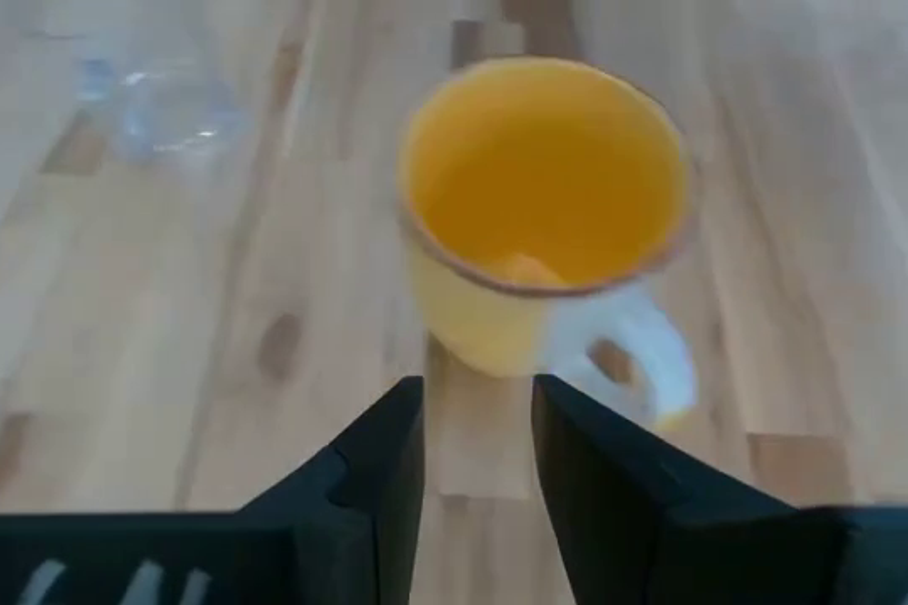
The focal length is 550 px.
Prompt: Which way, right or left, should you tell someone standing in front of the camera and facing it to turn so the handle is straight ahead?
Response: Left.

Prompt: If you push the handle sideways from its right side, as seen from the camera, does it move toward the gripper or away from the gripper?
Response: Toward the gripper.

